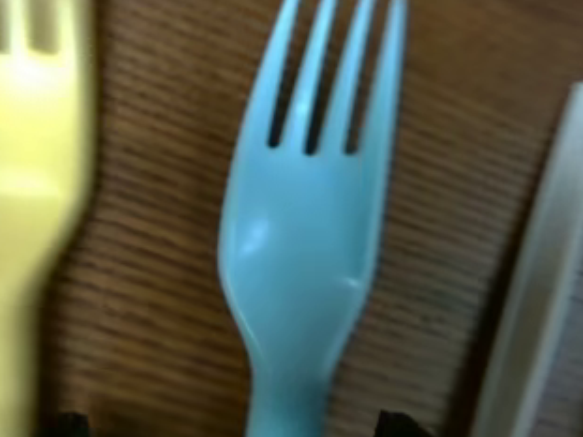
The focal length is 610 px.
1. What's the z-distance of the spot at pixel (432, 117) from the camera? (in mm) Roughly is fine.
The depth is 104 millimeters.
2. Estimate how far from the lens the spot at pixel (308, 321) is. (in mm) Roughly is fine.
Around 100 millimeters.
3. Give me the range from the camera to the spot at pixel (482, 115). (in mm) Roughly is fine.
The camera is 106 millimeters from the spot at pixel (482, 115).
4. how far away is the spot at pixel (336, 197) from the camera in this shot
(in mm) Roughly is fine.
Somewhere near 98 millimeters.
